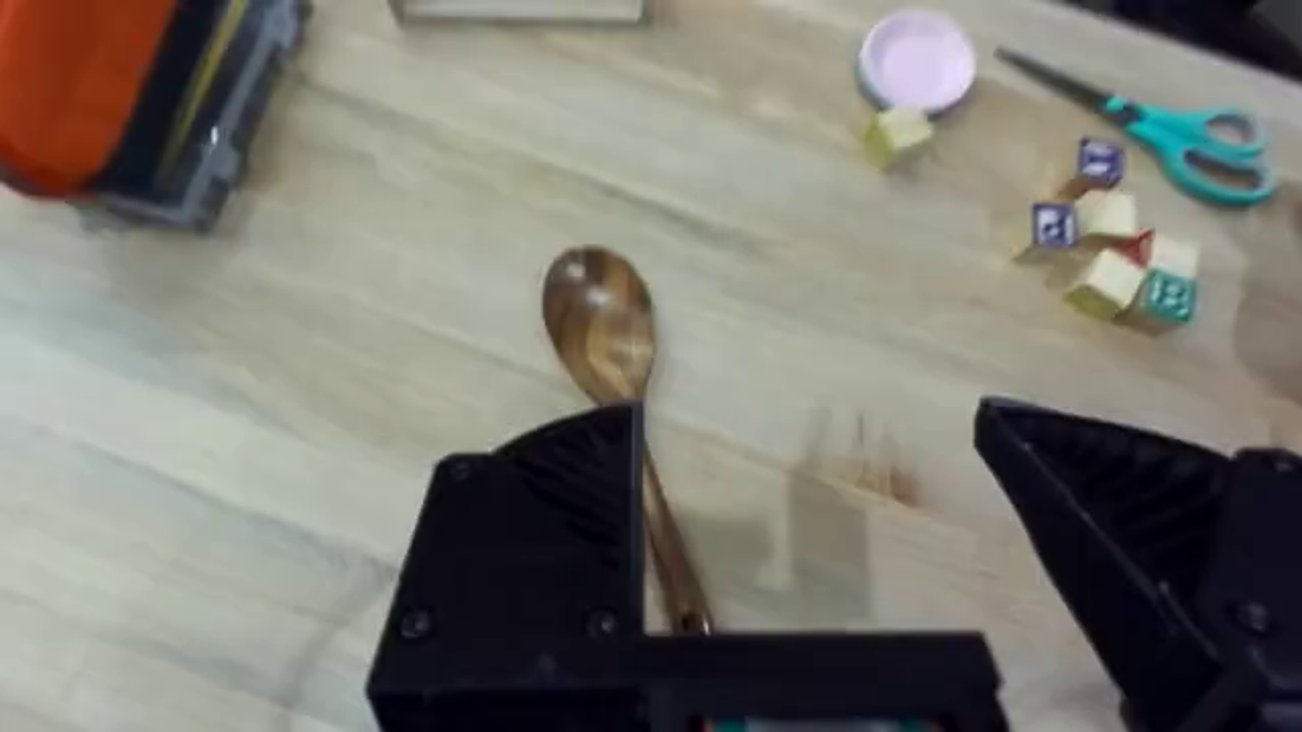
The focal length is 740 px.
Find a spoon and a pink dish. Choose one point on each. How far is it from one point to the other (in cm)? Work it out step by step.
Spoon: at (599, 314), depth: about 45.3 cm
Pink dish: at (916, 53), depth: about 53.7 cm
Difference in the image plane: about 29.8 cm
Depth difference = 53.7 - 45.3 = 8.4 cm
Straight-line distance = sqrt(difference in the image plane^2 + depth difference^2) = sqrt(29.8^2 + 8.4^2) = 31.0 cm
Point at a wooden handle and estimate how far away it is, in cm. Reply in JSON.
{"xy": [688, 617], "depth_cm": 42.1}
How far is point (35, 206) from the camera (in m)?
0.474
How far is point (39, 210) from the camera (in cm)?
47.3
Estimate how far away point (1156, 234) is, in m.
0.481
